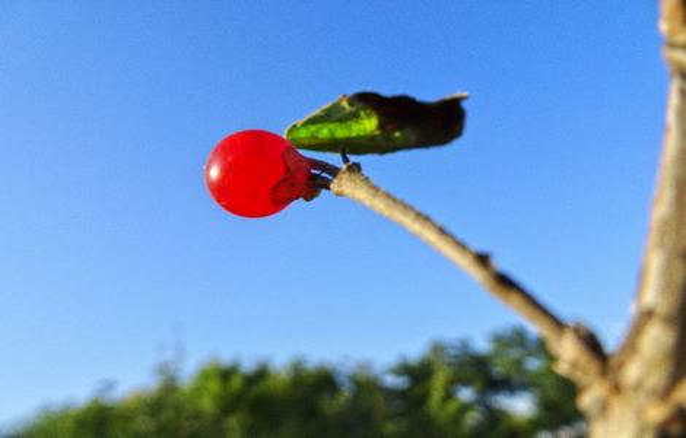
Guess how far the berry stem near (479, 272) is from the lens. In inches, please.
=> It's roughly 3.6 in from the lens.
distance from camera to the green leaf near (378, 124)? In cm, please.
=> About 10.6 cm from the camera.
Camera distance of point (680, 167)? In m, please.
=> It's 0.082 m away.
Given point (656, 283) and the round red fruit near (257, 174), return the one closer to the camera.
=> Point (656, 283) is the nearer one.
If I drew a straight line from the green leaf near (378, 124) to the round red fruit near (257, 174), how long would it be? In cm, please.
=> 2.0 cm or so.
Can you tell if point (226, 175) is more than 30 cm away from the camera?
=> no
